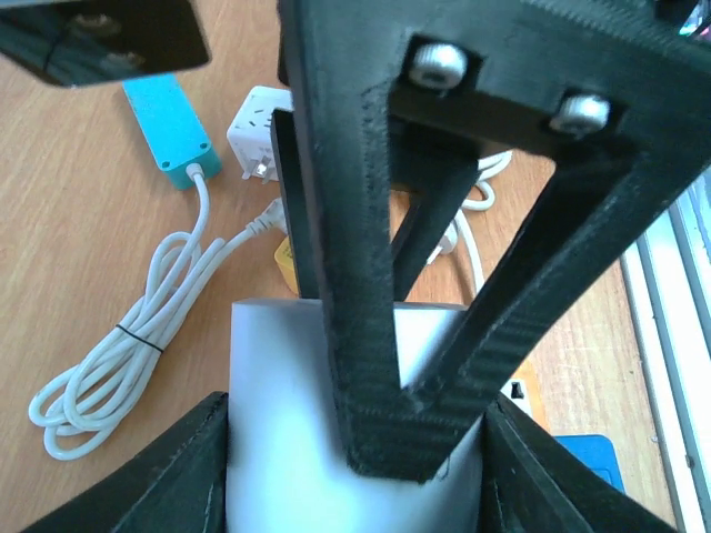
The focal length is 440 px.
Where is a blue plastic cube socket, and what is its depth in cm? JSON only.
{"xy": [179, 141], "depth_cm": 38.4}
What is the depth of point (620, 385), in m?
0.288
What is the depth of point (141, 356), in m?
0.306
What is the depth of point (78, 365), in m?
0.292
